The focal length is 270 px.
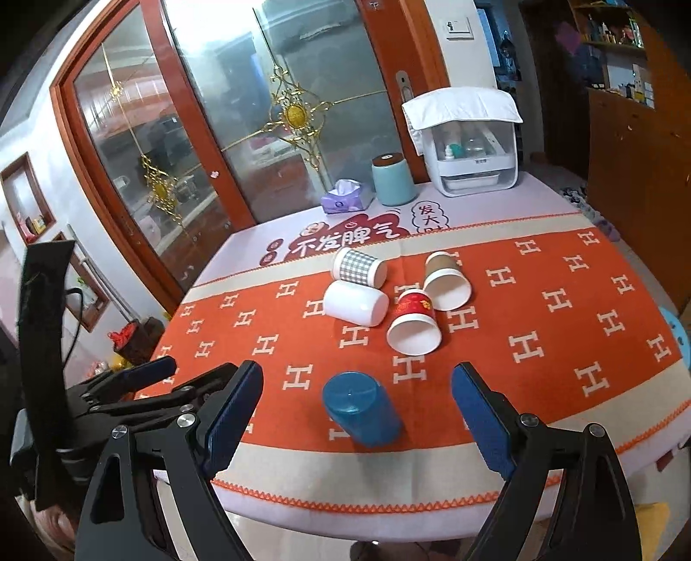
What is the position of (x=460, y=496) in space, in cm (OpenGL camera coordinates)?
(12.3, -23.5, -22.8)

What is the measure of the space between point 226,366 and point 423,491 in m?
0.265

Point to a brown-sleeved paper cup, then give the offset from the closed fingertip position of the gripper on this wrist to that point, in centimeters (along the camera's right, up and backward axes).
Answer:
(445, 281), offset (14.3, 6.0, -28.3)

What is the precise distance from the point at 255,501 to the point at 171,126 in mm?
2671

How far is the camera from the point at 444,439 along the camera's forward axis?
28.9cm

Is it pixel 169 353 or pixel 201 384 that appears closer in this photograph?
pixel 201 384

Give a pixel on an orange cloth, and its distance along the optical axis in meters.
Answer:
(562,345), 0.313 meters

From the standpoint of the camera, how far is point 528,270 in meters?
0.437

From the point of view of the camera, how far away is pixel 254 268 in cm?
73.6

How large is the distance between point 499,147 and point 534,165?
298.6 cm

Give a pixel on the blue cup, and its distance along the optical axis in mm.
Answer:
(361, 408), 247 mm

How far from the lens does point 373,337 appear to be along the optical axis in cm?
44.2

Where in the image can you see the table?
(533, 509)

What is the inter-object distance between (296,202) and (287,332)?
0.653 m

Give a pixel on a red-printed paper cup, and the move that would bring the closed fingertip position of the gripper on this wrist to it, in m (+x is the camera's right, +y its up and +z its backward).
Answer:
(413, 324), offset (0.079, -0.004, -0.240)

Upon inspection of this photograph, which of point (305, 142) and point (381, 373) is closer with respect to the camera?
point (381, 373)

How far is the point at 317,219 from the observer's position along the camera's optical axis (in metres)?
0.858

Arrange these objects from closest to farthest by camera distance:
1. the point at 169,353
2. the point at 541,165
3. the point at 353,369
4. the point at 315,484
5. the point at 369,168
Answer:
the point at 315,484, the point at 353,369, the point at 169,353, the point at 369,168, the point at 541,165

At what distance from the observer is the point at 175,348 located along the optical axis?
583mm

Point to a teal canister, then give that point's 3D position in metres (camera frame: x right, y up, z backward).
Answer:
(393, 179), at (0.107, 0.334, -0.706)

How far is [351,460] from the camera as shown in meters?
0.302

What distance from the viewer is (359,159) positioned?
0.863 m

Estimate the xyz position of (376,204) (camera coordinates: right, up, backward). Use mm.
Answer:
(64, 292, -814)
